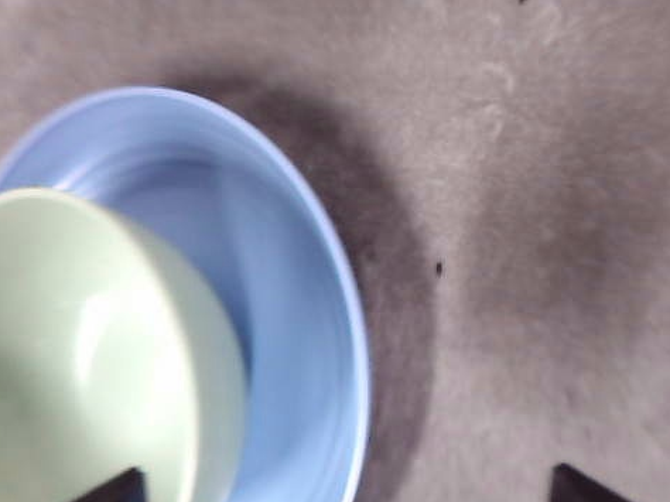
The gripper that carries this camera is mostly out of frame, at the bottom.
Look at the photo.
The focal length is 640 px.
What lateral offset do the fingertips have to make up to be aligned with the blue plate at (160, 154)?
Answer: 6.9 cm left.
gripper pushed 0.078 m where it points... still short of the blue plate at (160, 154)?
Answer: Yes.
